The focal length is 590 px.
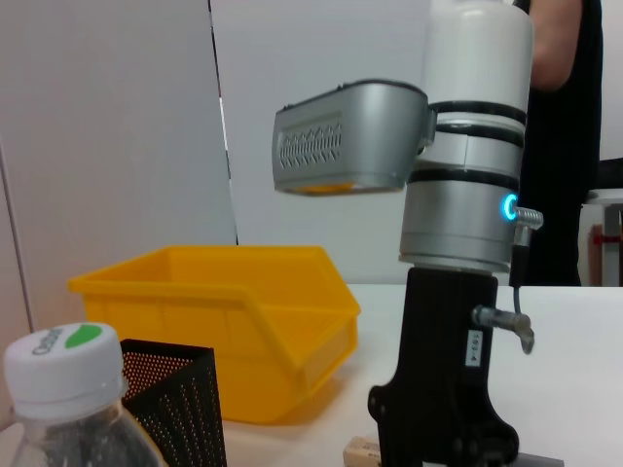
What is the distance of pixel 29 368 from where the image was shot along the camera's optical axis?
159 millimetres

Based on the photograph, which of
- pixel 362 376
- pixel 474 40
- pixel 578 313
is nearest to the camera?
pixel 474 40

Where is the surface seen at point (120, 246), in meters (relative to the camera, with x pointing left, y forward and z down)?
(0.210, 0.677, 0.012)

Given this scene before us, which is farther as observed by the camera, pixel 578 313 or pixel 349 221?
pixel 349 221

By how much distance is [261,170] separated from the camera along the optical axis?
2.958 ft

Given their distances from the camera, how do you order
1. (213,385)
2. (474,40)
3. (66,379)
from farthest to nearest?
(213,385) → (474,40) → (66,379)

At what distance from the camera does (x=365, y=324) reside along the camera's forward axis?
2.307ft

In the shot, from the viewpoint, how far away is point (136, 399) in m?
0.294

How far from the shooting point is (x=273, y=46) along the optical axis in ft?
2.819

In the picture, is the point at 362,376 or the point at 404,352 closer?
the point at 404,352

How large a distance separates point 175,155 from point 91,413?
649mm

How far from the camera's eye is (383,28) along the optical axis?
806 millimetres

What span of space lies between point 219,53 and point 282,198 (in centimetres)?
23.4

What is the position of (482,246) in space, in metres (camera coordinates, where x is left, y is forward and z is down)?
(-0.088, 0.294, 0.005)

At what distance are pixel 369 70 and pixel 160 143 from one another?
303mm

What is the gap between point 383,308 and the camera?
755 millimetres

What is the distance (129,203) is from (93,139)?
0.087 m

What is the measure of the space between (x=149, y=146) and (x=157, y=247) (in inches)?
4.94

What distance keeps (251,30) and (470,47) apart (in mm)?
627

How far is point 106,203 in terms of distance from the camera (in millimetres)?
659

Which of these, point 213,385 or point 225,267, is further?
point 225,267

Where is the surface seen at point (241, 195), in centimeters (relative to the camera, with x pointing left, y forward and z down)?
(9.8, 92.1, -6.4)

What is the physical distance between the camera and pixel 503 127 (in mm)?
296
